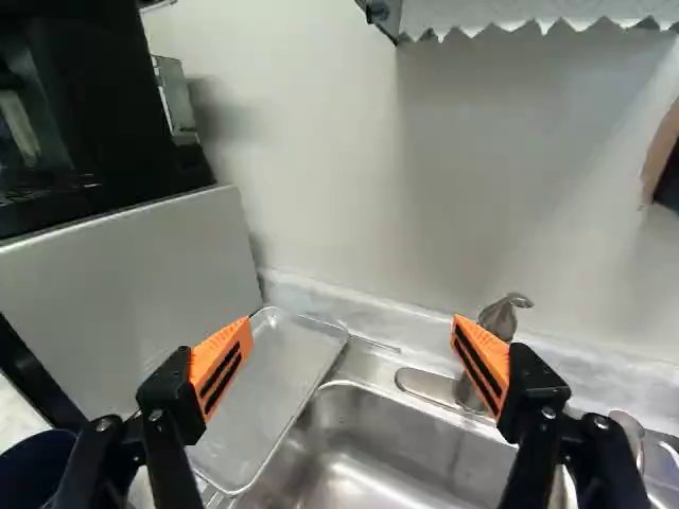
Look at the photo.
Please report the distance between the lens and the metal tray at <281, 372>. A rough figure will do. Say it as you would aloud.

four hundred eighty-nine millimetres

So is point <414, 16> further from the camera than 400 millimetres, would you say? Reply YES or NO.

NO

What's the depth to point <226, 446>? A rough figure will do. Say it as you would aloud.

three hundred seventy millimetres

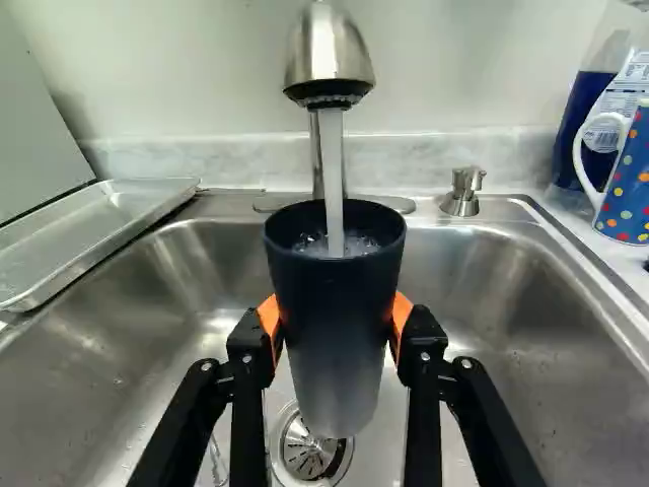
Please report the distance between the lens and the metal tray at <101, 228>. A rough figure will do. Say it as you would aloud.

three hundred seventy-three millimetres

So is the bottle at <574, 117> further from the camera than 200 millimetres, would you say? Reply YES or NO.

YES

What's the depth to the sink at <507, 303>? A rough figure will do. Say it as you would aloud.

three hundred eleven millimetres

